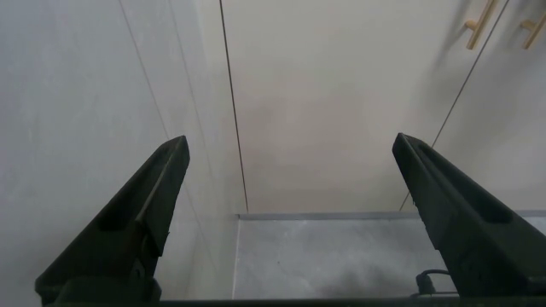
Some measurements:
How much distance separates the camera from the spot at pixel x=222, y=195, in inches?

Around 22.6 inches

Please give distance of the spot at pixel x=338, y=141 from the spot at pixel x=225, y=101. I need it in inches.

Around 10.0 inches

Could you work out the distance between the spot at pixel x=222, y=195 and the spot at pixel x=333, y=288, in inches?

Around 15.1 inches

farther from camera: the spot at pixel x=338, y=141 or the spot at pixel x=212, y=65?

The spot at pixel x=338, y=141

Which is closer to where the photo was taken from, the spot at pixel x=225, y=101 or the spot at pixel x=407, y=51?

The spot at pixel x=407, y=51

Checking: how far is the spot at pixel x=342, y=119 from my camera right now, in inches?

Around 22.2 inches

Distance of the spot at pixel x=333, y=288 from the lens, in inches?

Around 27.6 inches

